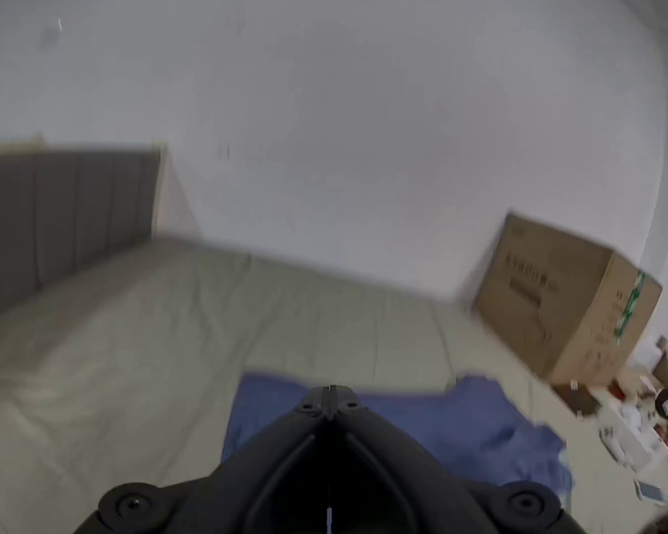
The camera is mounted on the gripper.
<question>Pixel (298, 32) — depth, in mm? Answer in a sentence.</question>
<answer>Pixel (298, 32) sits 893 mm from the camera.</answer>
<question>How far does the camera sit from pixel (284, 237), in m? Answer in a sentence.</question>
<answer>From the viewpoint of this photo, pixel (284, 237) is 1.155 m away.</answer>
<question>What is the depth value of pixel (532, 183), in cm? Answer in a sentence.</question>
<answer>The distance from the camera to pixel (532, 183) is 109.8 cm.</answer>
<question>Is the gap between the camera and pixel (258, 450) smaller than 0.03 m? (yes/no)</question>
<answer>no</answer>
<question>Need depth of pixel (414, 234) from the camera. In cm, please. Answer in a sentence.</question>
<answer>Seen from the camera, pixel (414, 234) lies at a depth of 117.1 cm.</answer>
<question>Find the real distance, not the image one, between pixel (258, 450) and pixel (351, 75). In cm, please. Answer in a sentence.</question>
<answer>Taking depth into account, pixel (258, 450) and pixel (351, 75) are 120.3 cm apart.</answer>
